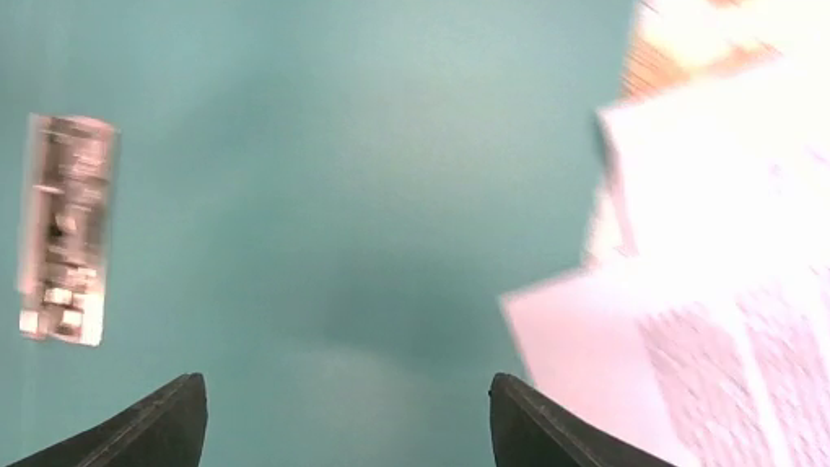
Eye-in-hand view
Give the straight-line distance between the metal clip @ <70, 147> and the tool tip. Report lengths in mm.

About 199 mm straight-line.

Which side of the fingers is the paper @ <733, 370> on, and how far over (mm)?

Approximately 142 mm to the right.

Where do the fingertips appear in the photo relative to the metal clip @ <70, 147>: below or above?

In the photo, the fingertips are below the metal clip @ <70, 147>.

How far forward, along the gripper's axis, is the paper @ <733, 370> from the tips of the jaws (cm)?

About 5.3 cm along the axis.

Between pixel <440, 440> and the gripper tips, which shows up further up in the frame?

The gripper tips are further up in the frame.

